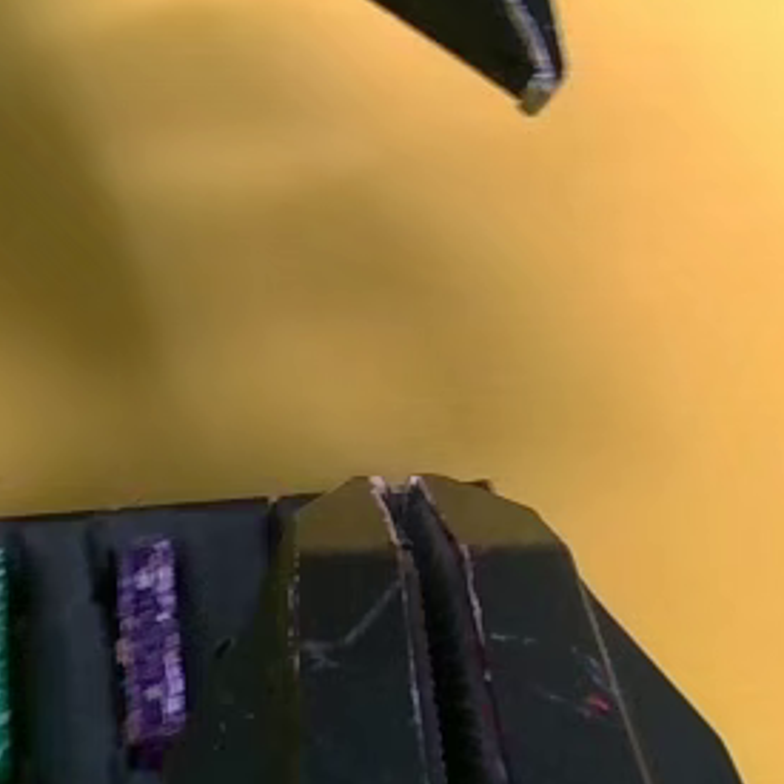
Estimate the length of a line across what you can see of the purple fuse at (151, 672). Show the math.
Real size ~ 2.2 cm
Edges: (141, 540), (158, 765)
Size in pixels = sqrt((158 - 141)**2 + (765 - 540)**2) = 226 px
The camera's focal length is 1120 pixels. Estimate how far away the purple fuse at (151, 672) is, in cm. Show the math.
Depth = focal length * real size / size in pixels = 1120 * 2.2 / 226 = 10.9 cm
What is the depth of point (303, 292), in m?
0.148
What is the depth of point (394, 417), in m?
0.142
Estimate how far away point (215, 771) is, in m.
0.065
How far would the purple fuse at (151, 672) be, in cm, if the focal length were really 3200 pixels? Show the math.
Depth = focal length * real size / size in pixels = 3200 * 2.2 / 226 = 31.2 cm
